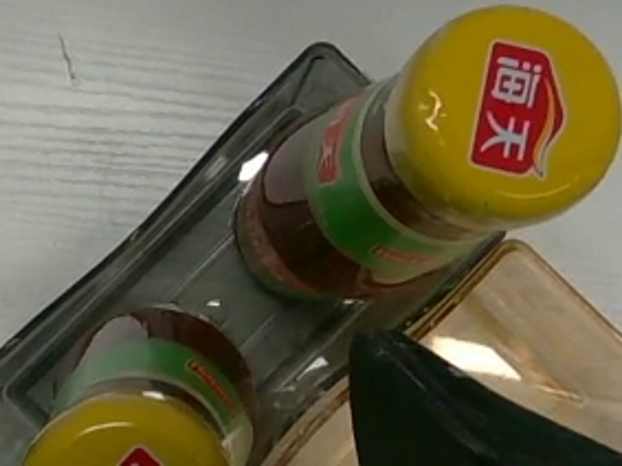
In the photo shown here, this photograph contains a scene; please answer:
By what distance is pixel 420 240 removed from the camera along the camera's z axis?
0.16 m

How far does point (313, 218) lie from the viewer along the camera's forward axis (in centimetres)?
19.1

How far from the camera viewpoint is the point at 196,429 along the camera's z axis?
12.3 centimetres

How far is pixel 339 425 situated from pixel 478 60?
206mm

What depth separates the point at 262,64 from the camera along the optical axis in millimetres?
321

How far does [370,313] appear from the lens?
27.8 centimetres

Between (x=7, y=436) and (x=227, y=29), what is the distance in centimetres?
16.7

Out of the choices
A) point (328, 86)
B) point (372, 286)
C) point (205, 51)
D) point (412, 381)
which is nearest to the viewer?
point (412, 381)

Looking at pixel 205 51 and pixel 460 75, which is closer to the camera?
pixel 460 75

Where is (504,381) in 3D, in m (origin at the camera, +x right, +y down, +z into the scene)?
(0.069, 0.054, 0.325)

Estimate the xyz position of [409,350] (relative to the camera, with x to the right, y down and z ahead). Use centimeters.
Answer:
(1.4, 1.7, 12.9)

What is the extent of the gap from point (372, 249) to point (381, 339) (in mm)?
44

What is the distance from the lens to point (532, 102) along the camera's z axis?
131 mm

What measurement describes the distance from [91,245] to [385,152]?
0.607 ft

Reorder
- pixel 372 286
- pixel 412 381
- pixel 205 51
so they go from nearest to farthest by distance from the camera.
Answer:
pixel 412 381 < pixel 372 286 < pixel 205 51

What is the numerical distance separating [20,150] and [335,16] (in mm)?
127

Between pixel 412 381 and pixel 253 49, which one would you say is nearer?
pixel 412 381

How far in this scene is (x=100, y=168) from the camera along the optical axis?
1.010ft

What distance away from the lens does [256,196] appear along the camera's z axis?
0.784 ft

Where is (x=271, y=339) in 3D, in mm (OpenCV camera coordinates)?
(-15, 38, 308)

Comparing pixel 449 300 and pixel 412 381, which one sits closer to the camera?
pixel 412 381

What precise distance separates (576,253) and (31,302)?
0.20 m

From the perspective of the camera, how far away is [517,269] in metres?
0.27
